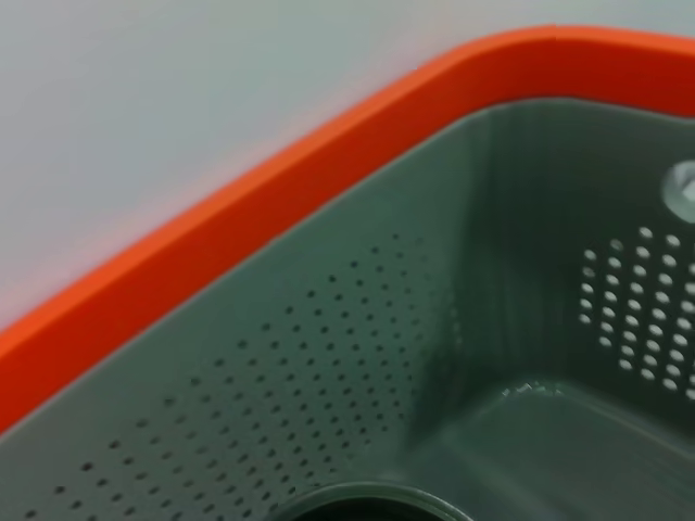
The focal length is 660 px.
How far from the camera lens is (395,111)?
223mm

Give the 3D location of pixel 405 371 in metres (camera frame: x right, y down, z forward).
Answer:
(0.030, 0.048, 0.299)

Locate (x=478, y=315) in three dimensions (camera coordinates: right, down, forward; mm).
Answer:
(65, 24, 311)

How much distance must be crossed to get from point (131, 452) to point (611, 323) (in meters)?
0.205

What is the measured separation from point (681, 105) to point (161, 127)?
0.526ft

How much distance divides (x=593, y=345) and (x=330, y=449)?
13.1 cm

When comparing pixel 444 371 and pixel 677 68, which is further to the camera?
pixel 444 371

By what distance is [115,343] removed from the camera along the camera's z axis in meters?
0.194

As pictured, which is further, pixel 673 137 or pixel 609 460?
pixel 609 460

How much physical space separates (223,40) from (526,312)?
0.195 meters

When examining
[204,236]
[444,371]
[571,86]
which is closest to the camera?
[204,236]

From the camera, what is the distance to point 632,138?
229 mm

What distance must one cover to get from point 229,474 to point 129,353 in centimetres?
8.0

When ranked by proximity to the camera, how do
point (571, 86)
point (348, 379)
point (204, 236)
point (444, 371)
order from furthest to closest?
point (444, 371), point (348, 379), point (571, 86), point (204, 236)

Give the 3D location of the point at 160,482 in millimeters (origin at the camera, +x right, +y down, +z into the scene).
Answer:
(-62, 75, 230)

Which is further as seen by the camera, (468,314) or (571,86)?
(468,314)

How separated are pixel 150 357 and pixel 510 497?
0.628 ft

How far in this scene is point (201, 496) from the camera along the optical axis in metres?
0.250

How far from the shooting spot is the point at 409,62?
9.05 inches

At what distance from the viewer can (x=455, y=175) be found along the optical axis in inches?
9.96

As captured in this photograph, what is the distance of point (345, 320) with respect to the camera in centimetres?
25.4

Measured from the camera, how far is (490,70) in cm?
23.5

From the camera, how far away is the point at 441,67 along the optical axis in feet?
0.748
